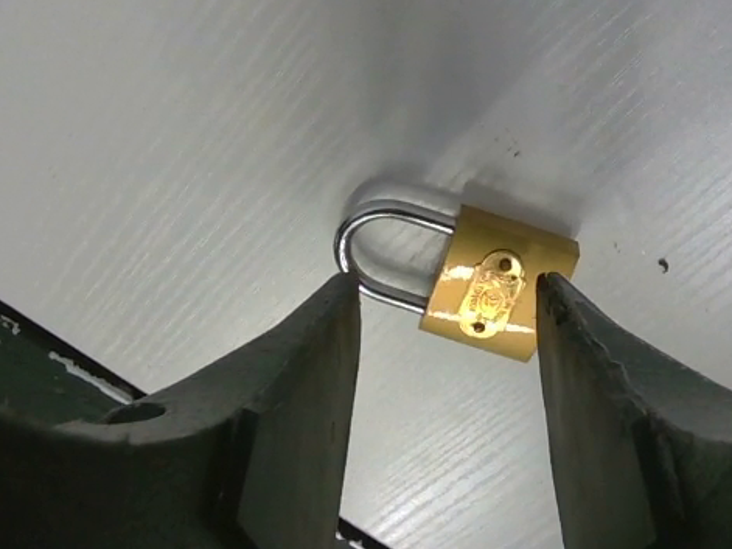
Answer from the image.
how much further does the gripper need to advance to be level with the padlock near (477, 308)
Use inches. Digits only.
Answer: 0.3
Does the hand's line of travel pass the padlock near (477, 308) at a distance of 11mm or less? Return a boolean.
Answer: false
